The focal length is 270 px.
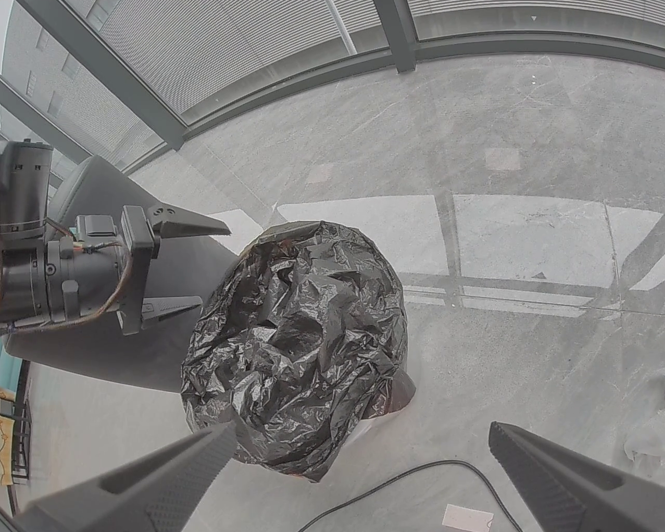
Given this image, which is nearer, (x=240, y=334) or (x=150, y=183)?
(x=240, y=334)

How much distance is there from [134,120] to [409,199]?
6.667ft

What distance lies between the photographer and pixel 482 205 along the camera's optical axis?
479 mm

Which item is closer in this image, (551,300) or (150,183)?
(551,300)

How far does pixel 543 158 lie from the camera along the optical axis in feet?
1.497

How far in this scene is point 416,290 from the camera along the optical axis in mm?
470

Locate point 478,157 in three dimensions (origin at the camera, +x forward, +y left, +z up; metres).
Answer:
(0.534, -0.319, 0.249)

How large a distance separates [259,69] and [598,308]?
4.968ft

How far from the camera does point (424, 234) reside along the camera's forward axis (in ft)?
1.676

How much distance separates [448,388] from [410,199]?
388 mm

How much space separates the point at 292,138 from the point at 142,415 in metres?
1.051

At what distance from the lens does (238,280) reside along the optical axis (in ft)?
0.984

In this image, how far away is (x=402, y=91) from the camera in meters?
0.788

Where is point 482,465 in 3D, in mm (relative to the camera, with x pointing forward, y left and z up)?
(293, -217, -288)

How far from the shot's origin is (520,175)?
46.6cm

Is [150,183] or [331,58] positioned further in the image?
[150,183]

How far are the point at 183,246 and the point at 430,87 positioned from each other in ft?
2.707

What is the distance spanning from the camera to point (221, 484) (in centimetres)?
45.8

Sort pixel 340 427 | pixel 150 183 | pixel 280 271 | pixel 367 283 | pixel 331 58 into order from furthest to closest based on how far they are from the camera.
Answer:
1. pixel 150 183
2. pixel 331 58
3. pixel 280 271
4. pixel 367 283
5. pixel 340 427

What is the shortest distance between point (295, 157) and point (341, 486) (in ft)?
2.901

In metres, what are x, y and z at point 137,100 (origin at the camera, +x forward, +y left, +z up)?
(1.306, 1.184, 1.008)

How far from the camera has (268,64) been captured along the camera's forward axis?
3.604ft

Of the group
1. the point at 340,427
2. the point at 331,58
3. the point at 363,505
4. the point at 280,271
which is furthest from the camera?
the point at 331,58
